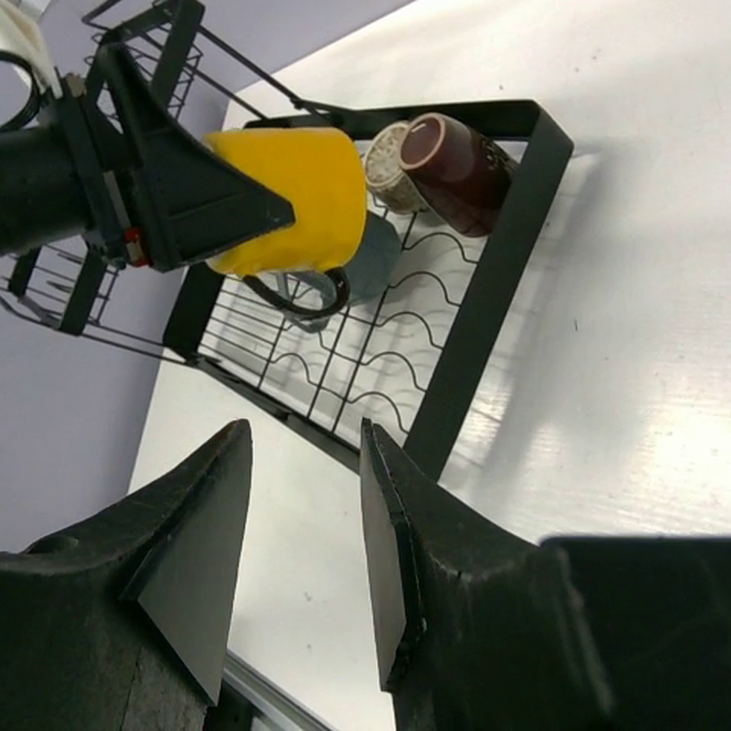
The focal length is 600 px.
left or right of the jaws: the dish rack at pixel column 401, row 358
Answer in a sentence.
Aligning the TCP with the dish rack at pixel column 401, row 358 requires a shift to the right.

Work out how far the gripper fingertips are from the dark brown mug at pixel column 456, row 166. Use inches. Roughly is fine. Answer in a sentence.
The gap from the gripper tips to the dark brown mug at pixel column 456, row 166 is around 12 inches.

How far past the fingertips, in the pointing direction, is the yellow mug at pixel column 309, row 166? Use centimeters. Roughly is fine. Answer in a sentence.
The approach-axis offset between the TCP and the yellow mug at pixel column 309, row 166 is 22 centimeters.

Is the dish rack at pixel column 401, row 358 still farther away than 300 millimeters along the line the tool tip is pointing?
no

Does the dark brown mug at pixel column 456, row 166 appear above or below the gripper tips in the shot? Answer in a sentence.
The dark brown mug at pixel column 456, row 166 appears above the gripper tips in the shot.

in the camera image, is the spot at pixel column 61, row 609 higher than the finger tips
No.

